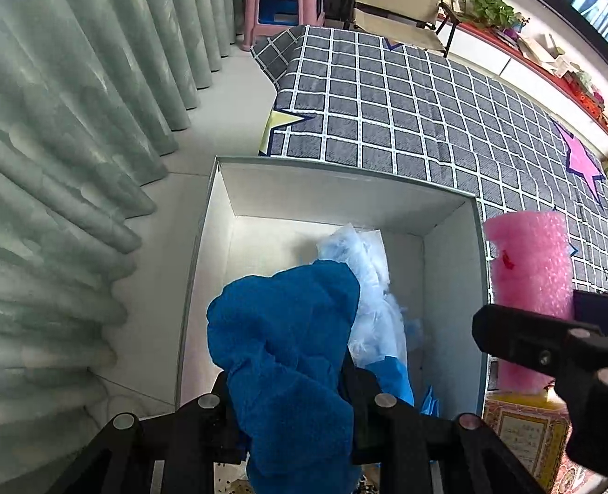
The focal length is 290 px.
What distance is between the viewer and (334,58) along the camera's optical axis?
0.373 metres

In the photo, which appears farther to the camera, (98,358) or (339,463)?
(98,358)

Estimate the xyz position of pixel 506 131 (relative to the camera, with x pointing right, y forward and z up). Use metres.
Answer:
(0.345, 0.369, 0.207)

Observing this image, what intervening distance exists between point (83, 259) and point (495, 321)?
2.603 ft

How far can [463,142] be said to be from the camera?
0.341 metres

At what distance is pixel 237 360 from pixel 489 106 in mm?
542

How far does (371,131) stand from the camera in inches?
12.84

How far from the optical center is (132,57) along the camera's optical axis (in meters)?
0.524

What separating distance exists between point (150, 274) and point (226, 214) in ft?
2.303

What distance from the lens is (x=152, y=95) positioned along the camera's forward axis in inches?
26.89

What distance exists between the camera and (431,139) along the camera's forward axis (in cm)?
33.3

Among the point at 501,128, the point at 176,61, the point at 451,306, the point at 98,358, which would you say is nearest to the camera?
the point at 451,306

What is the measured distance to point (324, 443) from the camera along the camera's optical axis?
0.061 metres

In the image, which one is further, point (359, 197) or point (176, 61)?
point (176, 61)

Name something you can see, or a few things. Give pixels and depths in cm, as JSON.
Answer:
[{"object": "grey box", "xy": [479, 283], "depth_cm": 18.0}, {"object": "bunched blue cloth", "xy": [288, 357], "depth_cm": 7.1}]

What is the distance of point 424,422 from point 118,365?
92.9 centimetres

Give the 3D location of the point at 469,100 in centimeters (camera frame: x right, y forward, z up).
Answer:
(27.7, 37.7, 25.3)

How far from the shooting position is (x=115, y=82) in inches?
20.49
